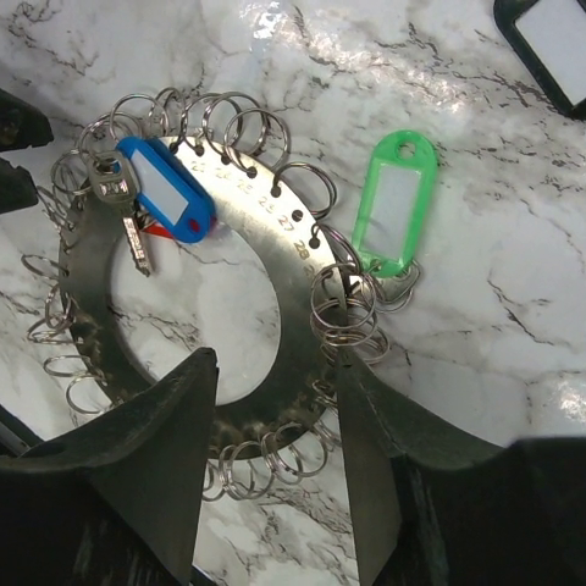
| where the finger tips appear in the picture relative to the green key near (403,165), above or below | below |
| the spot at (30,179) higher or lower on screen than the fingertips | higher |
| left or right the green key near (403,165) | right |
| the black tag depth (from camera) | 13.1 cm |
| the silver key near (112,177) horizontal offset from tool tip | left 6.5 cm |
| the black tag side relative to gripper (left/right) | right |
